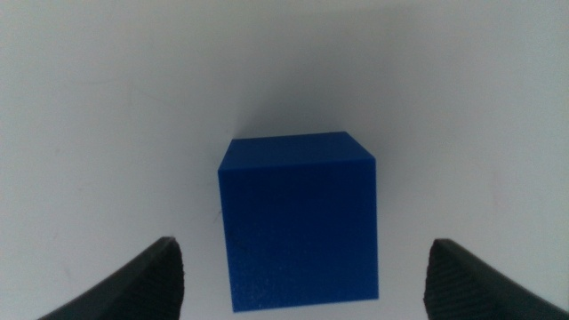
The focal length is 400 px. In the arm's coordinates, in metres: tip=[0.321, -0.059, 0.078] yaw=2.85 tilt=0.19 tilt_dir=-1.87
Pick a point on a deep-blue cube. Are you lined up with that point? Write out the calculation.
Deep-blue cube: at (297, 179)
Where the gripper would land: (304, 248)
Error right in the picture ~ -0.003 m
Error up in the picture ~ 0.023 m
Picture right, in the arm's axes = (cos(yaw), sin(yaw)) = (cos(2.85), sin(2.85)) = (-0.958, 0.287)
Picture up, in the arm's axes = (-sin(yaw), cos(yaw)) = (-0.287, -0.958)
Move = error right * picture right + error up * picture up = -0.003 * (-0.958, 0.287) + 0.023 * (-0.287, -0.958) = (-0.004, -0.023) m
Goal = tip + move = (0.321, -0.059) + (-0.004, -0.023) = (0.317, -0.082) m
Distance to move = sqrt((-0.004)**2 + (-0.023)**2) = 0.023 m
Lined up (within 0.02 m)? 0.023 >= 0.02, so no
